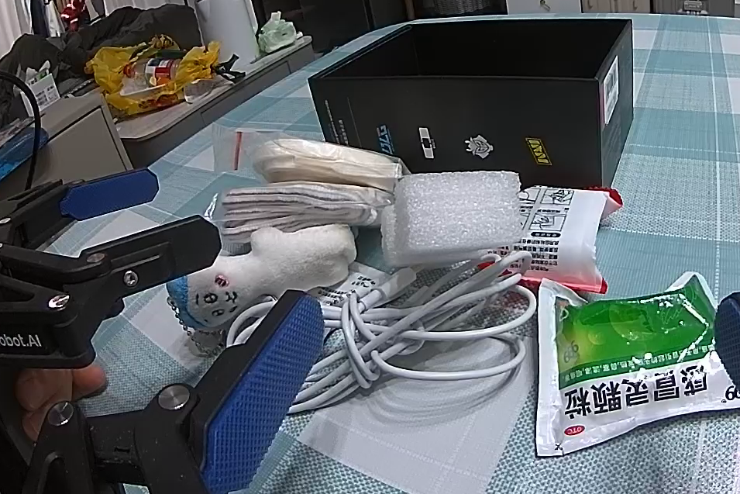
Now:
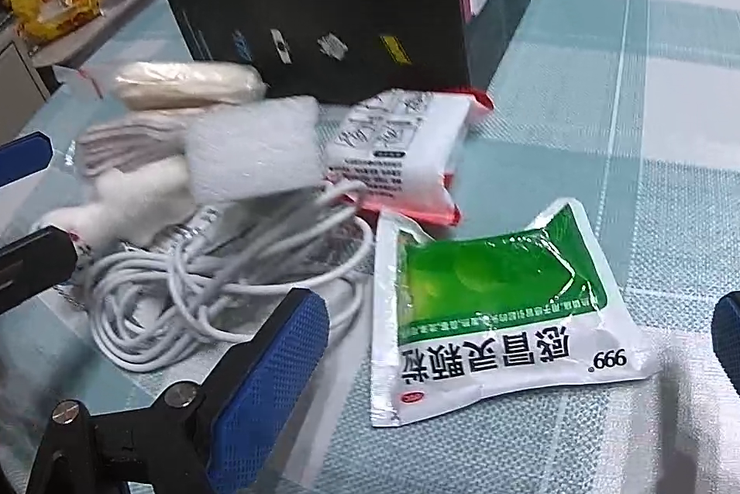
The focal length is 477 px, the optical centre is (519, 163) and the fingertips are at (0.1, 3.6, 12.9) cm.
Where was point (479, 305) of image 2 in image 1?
[634, 350]
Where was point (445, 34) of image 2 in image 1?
[584, 140]
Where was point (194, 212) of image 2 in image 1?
[345, 278]
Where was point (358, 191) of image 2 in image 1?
[523, 262]
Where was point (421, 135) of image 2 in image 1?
[570, 221]
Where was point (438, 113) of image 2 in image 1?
[581, 205]
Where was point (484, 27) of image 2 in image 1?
[610, 137]
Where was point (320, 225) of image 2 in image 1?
[492, 287]
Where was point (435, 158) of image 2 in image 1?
[585, 239]
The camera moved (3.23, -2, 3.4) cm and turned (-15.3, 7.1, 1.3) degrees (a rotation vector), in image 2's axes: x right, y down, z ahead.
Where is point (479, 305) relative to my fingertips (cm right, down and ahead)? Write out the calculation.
Match in image 1: (634, 350)
Lens distortion: too large to triangulate
Estimated depth ≈ 13.3 cm
Right of the camera ≈ -1.2 cm
Down from the camera ≈ 4.1 cm
Offset = (right, down, depth) - fingertips = (-1.2, 4.1, 13.3) - (0.1, 3.6, 12.9) = (-1.3, 0.5, 0.4) cm
Between the fingers? yes
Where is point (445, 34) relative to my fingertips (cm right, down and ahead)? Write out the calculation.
Match in image 1: (584, 140)
Lens distortion: small
With the camera's turn undone = (584, 140) rotated by (15.3, -7.1, -1.3) degrees = (524, 7)
Shift in x = 524 - 445 = 79 px
Pixels from centre = 524 - 519 = 5 px
Depth = (focal length × move right - pixels from centre × move ahead) / shift = (477 × 3.23 - 5 × 3.4) / 79 = (1540.71 - 17) / 79 = 1523.71 / 79 = 19.3 cm
Right of the camera ≈ -3.1 cm
Down from the camera ≈ -5.4 cm
Offset = (right, down, depth) - fingertips = (-3.1, -5.4, 19.3) - (0.1, 3.6, 12.9) = (-3.2, -9.0, 6.4) cm
Between the fingers? no
